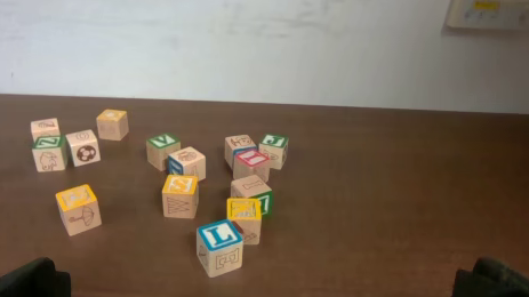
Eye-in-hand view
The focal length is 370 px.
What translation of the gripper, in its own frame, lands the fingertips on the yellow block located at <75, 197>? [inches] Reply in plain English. Shift 6.0 inches left, 4.5 inches down and 8.5 inches forward.
